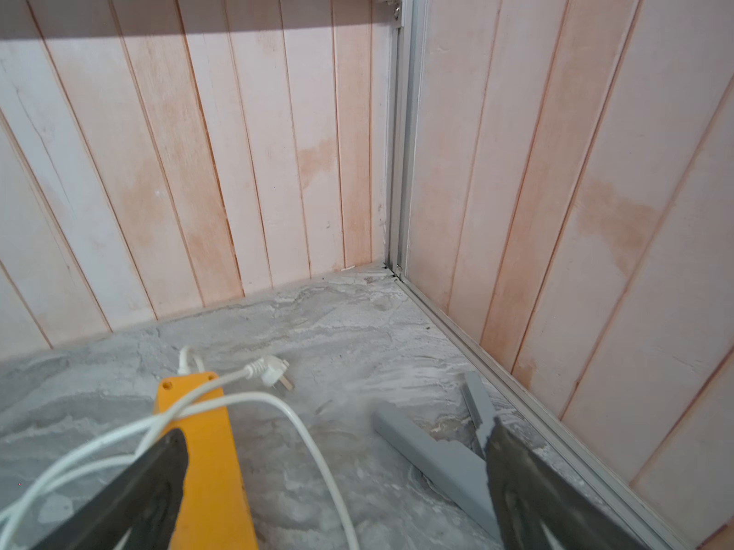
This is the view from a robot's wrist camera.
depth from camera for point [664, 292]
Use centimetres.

25.6 cm

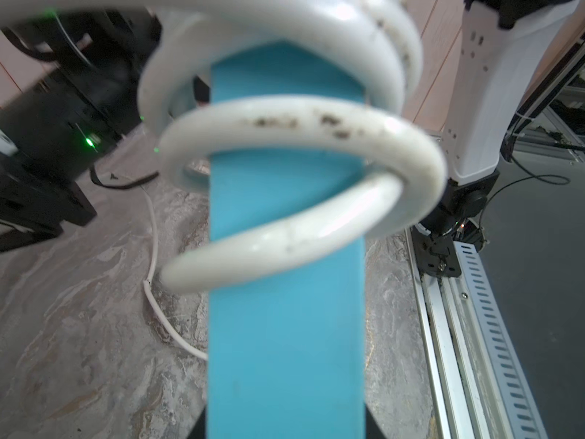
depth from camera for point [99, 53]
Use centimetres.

15.3 cm

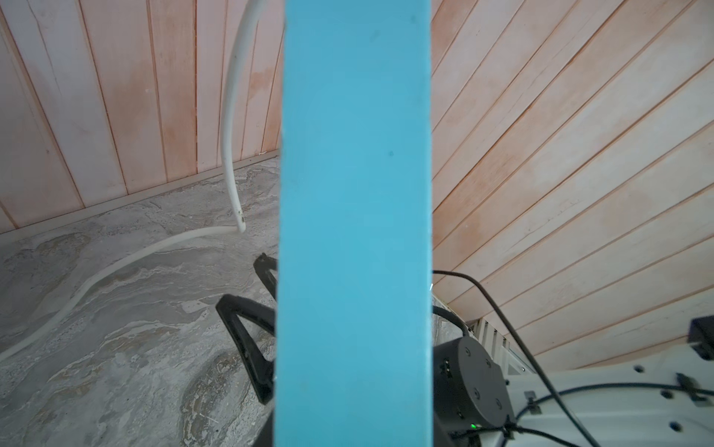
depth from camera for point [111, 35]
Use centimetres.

31.4 cm

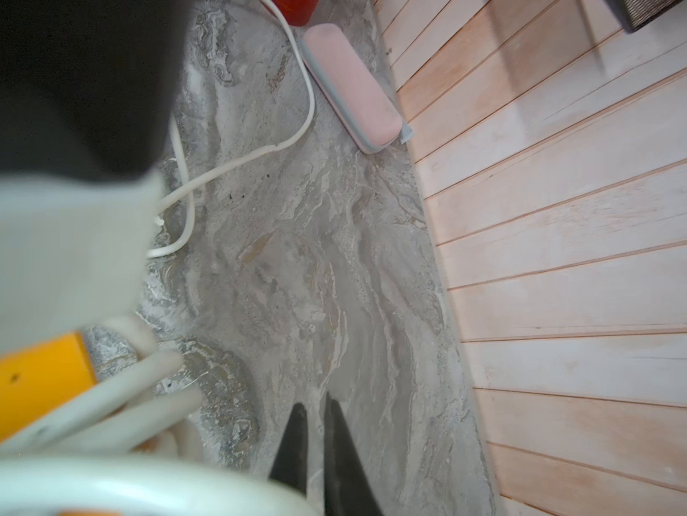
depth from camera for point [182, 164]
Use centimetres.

27.3 cm

